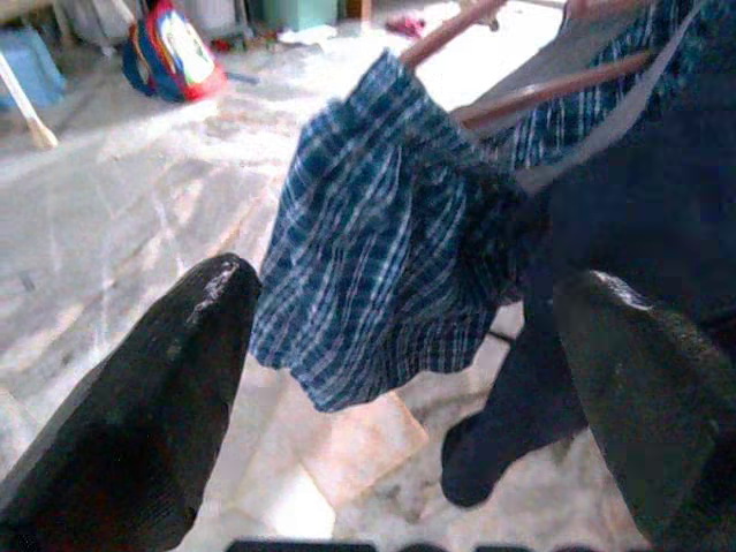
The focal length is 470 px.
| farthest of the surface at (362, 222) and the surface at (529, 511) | surface at (529, 511) |
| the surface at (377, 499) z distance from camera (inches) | 30.5 |
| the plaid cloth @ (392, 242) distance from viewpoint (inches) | 9.2 |
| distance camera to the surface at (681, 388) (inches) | 2.5 |
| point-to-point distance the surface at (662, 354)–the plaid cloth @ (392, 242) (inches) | 6.7 |
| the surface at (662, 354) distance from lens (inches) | 2.7 |
